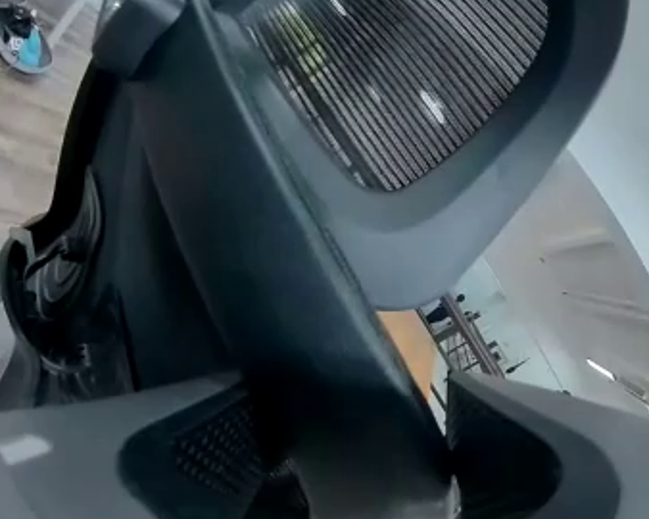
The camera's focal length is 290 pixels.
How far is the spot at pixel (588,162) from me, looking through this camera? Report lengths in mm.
1299mm
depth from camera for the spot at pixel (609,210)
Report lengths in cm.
126.7cm
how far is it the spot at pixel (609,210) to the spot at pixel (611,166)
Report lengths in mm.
290mm
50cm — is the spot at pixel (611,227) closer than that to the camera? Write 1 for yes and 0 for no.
0
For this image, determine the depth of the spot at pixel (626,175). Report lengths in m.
1.191m
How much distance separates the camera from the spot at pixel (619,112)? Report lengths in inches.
46.6in
